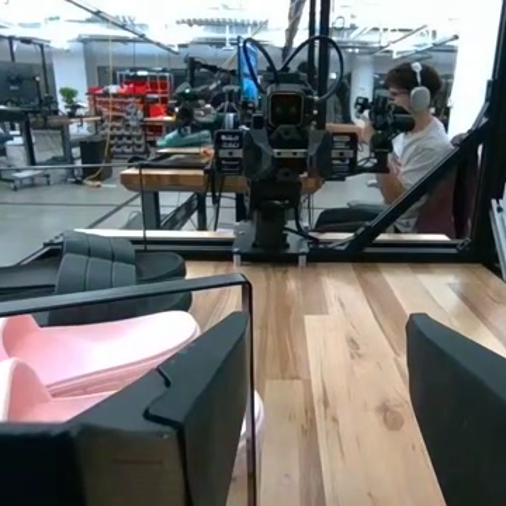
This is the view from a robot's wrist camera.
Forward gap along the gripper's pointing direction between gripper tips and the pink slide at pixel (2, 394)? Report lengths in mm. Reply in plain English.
Projected onto the approach axis, the distance from the fingertips to the pink slide at pixel (2, 394) comes to 111 mm.

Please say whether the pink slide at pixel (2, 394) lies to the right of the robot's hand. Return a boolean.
false

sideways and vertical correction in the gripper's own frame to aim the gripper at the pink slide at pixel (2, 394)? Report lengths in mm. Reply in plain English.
In the tool frame, pointing the fingers straight at the pink slide at pixel (2, 394) calls for a shift of 171 mm to the left and 101 mm down.

